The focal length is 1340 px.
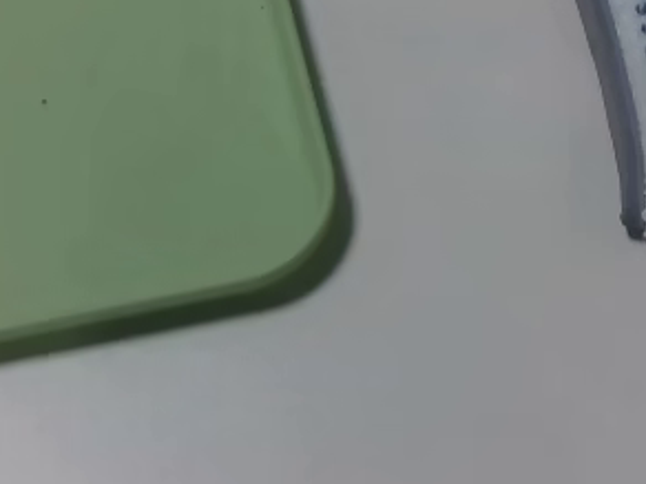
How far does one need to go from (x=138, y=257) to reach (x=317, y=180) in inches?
2.26

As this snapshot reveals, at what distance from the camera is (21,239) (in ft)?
1.280

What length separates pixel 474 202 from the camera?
396 mm

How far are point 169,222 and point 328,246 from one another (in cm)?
4.7

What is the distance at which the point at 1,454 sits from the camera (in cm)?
36.0

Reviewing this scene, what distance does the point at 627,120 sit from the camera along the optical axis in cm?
40.5

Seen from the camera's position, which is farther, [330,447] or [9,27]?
[9,27]

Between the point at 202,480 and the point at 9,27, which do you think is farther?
the point at 9,27

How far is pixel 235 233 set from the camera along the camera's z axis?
1.276 feet

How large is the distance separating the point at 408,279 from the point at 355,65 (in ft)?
0.252

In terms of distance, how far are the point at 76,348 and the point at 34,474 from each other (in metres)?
0.037

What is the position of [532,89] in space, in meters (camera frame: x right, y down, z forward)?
(0.064, -0.047, 0.416)

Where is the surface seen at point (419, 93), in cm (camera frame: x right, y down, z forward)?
(3.0, -4.6, 41.5)

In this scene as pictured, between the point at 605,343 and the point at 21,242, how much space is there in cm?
16.8

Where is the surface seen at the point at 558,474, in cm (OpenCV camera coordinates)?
(6.1, 6.0, 35.6)

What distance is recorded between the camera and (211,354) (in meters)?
0.373

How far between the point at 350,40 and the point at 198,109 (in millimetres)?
54

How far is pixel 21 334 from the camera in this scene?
14.74 inches

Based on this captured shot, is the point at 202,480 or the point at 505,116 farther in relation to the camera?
the point at 505,116

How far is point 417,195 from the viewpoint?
1.302ft

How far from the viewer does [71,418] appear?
0.364 meters
